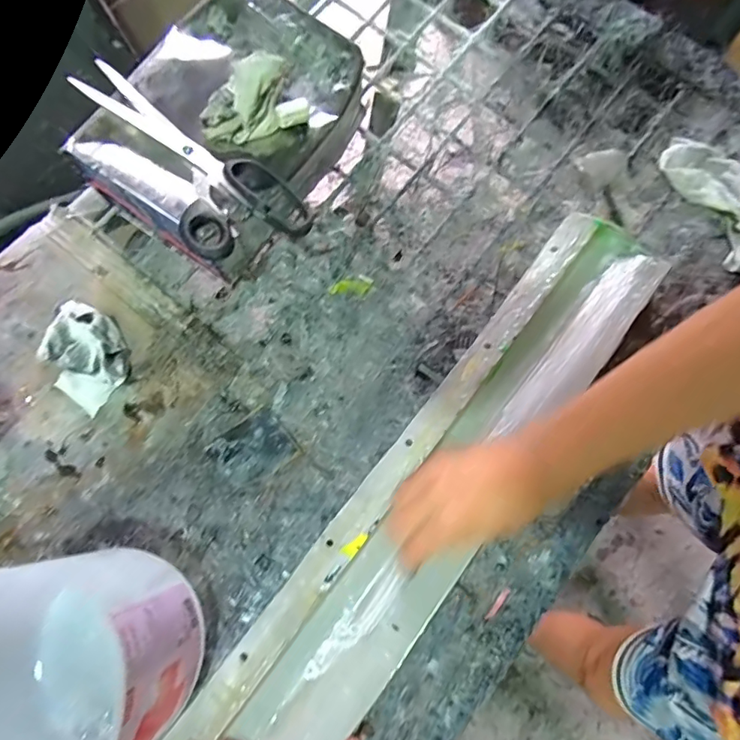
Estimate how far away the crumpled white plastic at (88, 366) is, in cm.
46.3
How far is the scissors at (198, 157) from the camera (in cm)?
41.5
